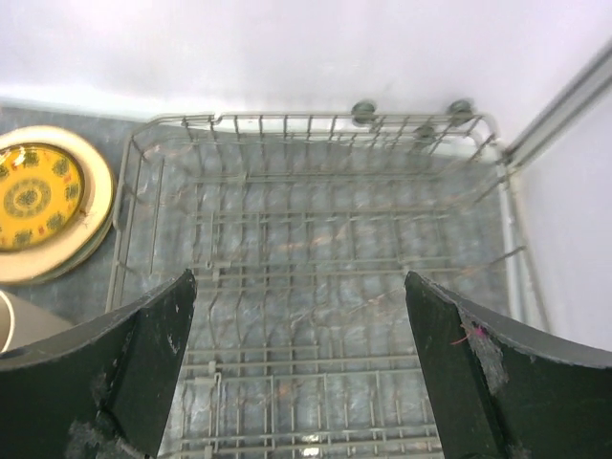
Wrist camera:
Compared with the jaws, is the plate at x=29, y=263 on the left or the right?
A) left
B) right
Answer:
A)
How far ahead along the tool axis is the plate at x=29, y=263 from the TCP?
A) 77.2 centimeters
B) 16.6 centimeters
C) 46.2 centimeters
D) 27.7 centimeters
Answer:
B)
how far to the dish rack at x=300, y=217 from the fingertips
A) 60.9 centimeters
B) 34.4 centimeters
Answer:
B)
